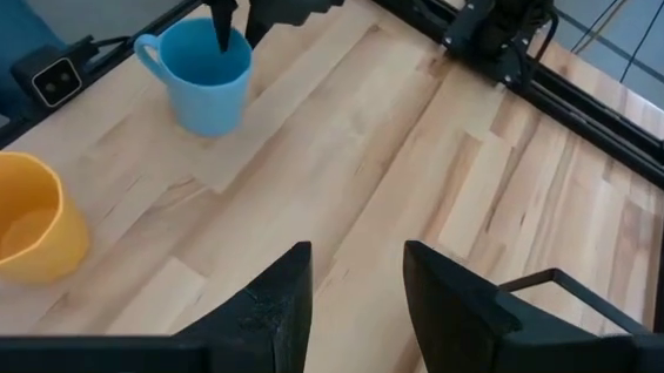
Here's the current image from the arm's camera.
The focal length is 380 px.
the spot at pixel 373,298 vs the spot at pixel 612,167, which is further away
I'd go with the spot at pixel 612,167.
Does the spot at pixel 529,226 fall at a range of less than 40 cm from the camera?
No.
what depth is the spot at pixel 450,18 at
No need to be exact.
62 cm from the camera.
Say how far the spot at pixel 373,298 is from the spot at pixel 304,79. No need to be exact.
The distance is about 29 cm.
how far away is the spot at pixel 304,79 from the camera in this shot
No need to be exact.
Close to 51 cm.
What's the depth of the spot at pixel 2,17 in this frame? No need to be exact.
The camera is 52 cm from the spot at pixel 2,17.
